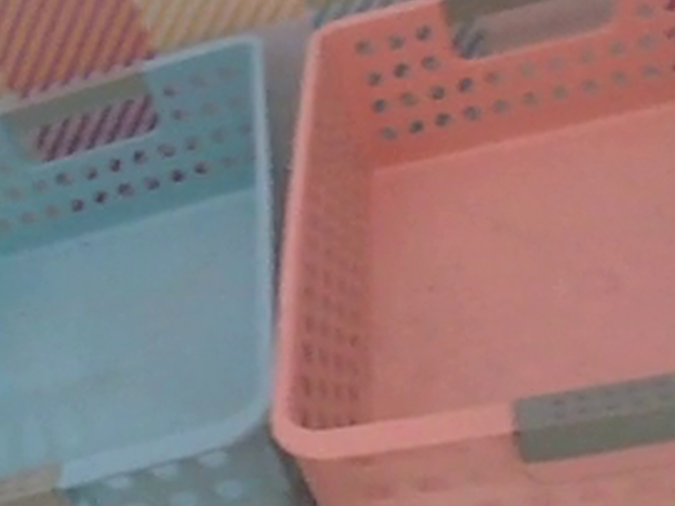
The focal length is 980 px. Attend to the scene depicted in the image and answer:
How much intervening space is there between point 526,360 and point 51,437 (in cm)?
20.4

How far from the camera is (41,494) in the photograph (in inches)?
10.64

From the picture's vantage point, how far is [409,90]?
496 mm

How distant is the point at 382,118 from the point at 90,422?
0.688 ft

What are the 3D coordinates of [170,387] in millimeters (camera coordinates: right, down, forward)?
(-72, 58, 421)

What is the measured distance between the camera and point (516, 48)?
1.602ft

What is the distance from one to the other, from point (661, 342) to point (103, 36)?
0.337 m

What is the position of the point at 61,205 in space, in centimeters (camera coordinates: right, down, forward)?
(-15.2, -2.6, 54.0)

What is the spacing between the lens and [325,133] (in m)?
0.429

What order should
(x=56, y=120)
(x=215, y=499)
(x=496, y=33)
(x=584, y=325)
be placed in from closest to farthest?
(x=215, y=499), (x=584, y=325), (x=496, y=33), (x=56, y=120)

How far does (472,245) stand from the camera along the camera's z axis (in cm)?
44.6

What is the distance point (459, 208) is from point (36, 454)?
0.224 meters

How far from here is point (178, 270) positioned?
49.4 centimetres

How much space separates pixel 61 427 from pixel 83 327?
69 millimetres

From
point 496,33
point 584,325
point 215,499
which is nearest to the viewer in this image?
point 215,499

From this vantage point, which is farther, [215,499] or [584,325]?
[584,325]

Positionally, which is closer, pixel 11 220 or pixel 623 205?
pixel 623 205

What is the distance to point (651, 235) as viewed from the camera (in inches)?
16.38

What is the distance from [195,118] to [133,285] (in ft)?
0.311

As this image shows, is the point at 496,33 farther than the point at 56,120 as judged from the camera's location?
No

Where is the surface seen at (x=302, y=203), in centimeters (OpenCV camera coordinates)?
(-1.3, -1.8, 35.6)

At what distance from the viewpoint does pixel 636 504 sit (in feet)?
0.896

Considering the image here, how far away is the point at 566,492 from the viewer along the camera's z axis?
0.887 feet
